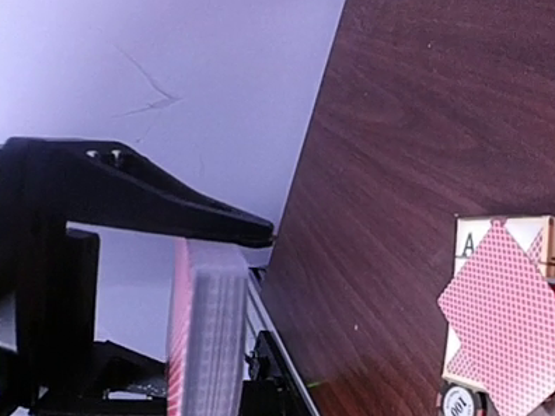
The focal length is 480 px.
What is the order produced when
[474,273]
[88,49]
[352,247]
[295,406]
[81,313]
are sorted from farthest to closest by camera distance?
[88,49]
[295,406]
[352,247]
[474,273]
[81,313]

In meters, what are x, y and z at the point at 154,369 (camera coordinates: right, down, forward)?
(-0.052, 0.067, 0.186)

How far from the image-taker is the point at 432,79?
1.062 feet

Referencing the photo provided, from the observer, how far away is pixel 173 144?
54.0cm

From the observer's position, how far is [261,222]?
0.153 m

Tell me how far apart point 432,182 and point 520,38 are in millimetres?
115

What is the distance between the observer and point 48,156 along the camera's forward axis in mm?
129

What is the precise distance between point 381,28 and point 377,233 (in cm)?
18.1

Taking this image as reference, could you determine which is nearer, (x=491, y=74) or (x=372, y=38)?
(x=491, y=74)

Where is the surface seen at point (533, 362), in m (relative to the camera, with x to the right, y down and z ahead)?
(0.120, 0.070, 0.192)

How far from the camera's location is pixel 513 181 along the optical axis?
0.805 ft

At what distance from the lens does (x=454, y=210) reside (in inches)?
11.36

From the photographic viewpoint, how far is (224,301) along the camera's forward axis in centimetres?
11.6

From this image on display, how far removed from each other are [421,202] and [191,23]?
0.322 metres

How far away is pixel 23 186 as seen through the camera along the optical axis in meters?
0.128

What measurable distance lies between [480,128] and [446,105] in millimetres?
39

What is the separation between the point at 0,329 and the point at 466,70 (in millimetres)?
297

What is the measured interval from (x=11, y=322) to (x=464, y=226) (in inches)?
8.88

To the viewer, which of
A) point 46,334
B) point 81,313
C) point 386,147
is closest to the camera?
point 46,334

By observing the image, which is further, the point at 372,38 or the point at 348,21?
the point at 348,21

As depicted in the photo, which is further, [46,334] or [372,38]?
[372,38]

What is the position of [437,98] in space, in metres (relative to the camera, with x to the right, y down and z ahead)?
(0.112, -0.078, 0.317)

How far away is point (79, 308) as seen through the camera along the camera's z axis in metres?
0.184
